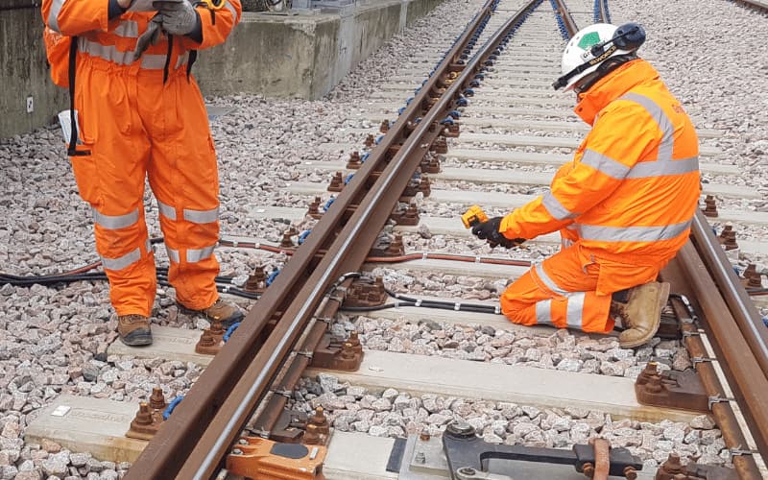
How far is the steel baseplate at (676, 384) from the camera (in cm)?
313.9
